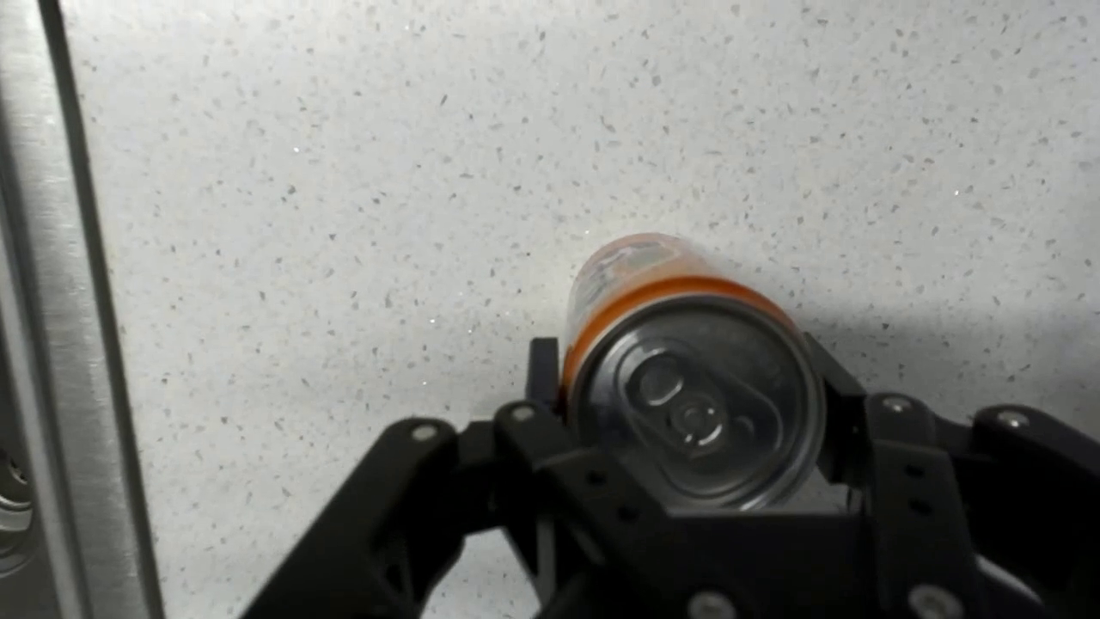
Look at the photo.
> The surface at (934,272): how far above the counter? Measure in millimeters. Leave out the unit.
0
